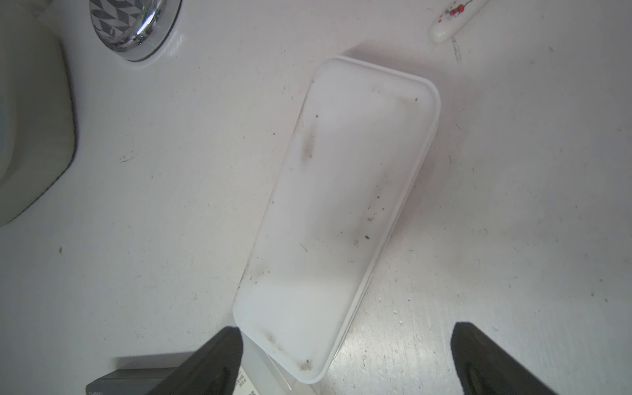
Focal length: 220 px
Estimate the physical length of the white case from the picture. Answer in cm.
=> About 20.4 cm.
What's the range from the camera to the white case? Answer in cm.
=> About 14.9 cm.
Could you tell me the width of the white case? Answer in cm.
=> About 8.8 cm.
